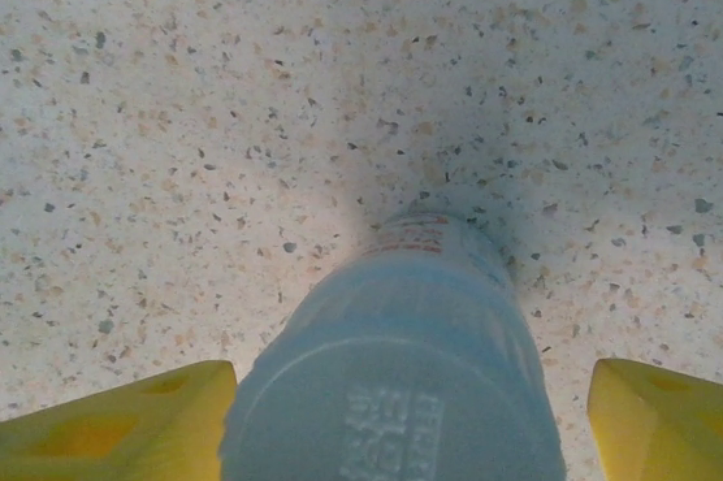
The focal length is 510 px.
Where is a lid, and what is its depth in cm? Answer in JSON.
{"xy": [367, 419], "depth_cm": 6.0}
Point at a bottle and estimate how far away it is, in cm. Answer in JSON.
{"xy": [395, 391], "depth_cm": 6.0}
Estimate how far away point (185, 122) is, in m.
0.14
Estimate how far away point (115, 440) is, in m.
0.07
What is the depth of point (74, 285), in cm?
15.1
